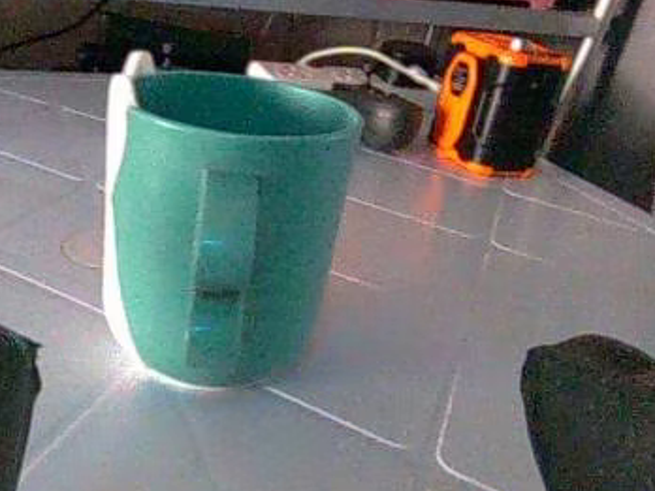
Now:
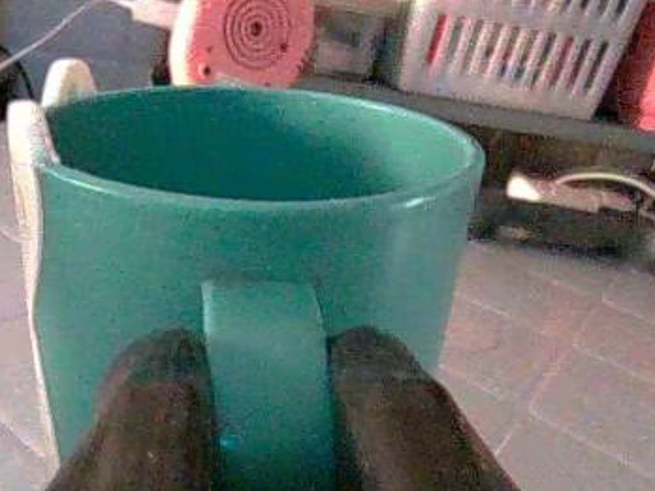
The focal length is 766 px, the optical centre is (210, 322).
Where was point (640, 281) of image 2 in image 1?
[372, 160]
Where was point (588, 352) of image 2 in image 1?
hidden
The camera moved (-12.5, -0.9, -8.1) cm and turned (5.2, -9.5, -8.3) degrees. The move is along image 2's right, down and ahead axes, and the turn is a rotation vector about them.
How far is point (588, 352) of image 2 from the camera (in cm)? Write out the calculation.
In image 1: hidden, so can't triangulate
Depth ≈ 45.0 cm
